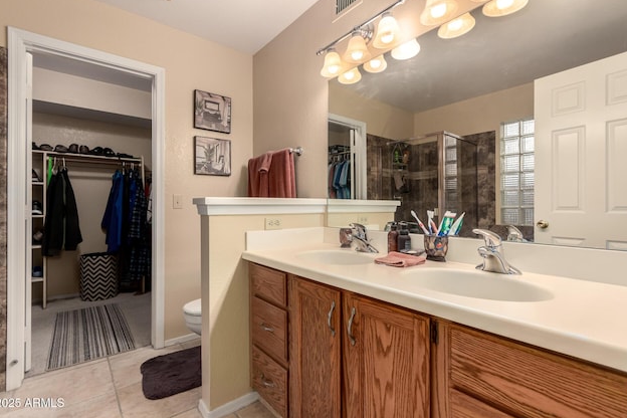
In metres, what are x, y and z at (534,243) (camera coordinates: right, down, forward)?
(0.81, 0.13, 1.08)

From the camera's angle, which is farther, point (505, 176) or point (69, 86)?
point (69, 86)

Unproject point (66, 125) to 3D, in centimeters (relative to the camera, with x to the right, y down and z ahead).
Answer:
(-291, -99, 346)

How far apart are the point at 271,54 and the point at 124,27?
1063 millimetres

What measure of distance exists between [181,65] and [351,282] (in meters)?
2.26

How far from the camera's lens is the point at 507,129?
115cm

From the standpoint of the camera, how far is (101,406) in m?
1.58

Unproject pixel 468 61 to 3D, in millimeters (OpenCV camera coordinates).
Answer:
(689, -653, 1296)

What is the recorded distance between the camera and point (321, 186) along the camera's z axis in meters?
2.01

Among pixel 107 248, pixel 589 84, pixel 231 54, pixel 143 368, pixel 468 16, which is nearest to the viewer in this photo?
pixel 589 84

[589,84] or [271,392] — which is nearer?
[589,84]

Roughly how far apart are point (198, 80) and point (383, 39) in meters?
1.58

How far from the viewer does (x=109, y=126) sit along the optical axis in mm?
3712

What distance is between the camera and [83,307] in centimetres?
315

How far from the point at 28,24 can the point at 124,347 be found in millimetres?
2233

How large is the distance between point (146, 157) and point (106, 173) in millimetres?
517

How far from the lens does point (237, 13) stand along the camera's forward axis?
6.88ft

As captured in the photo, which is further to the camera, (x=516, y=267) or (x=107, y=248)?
(x=107, y=248)

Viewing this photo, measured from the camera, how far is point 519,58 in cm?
114

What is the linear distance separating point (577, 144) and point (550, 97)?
0.65 ft

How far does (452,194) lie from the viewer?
133cm

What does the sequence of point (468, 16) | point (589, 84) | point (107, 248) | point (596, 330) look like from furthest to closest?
point (107, 248) → point (468, 16) → point (589, 84) → point (596, 330)

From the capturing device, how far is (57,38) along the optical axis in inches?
73.6
